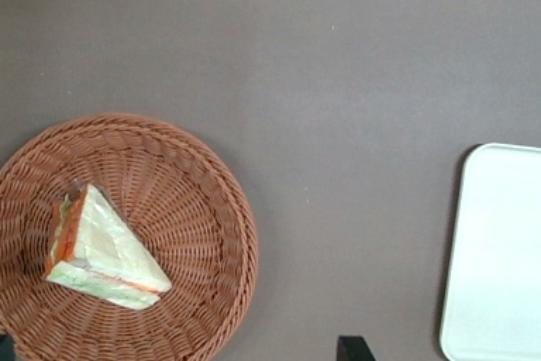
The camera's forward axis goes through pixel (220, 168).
How would the fingertips need to move, in cm along the camera axes x right, y up, z backward, to reach the sandwich? Give x, y, z. Answer: (-10.2, -3.0, -33.6)
